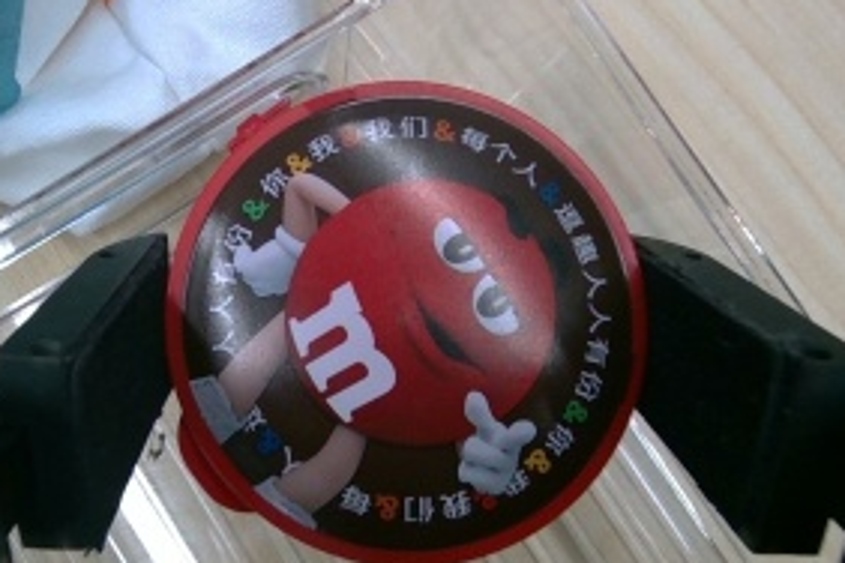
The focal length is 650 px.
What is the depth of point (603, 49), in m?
0.176
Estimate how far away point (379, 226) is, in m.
0.076
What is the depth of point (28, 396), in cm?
6.3
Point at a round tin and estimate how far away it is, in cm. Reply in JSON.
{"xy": [409, 312], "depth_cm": 7.5}
